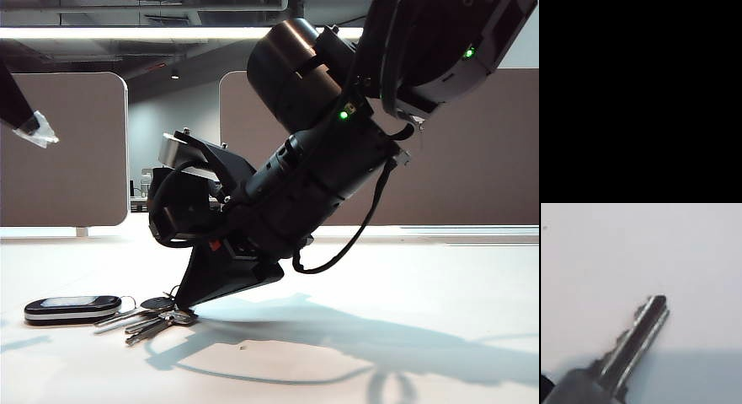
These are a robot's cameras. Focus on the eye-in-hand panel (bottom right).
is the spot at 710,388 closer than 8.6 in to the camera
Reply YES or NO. YES.
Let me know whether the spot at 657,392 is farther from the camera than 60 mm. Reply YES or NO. YES.
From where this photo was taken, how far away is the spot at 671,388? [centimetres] I'd estimate 12.0 cm.
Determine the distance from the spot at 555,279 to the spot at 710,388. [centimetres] ~5.3 cm
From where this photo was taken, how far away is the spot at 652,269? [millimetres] I'd say 132 mm.
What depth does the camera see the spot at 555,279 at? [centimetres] It's 13.4 cm away.
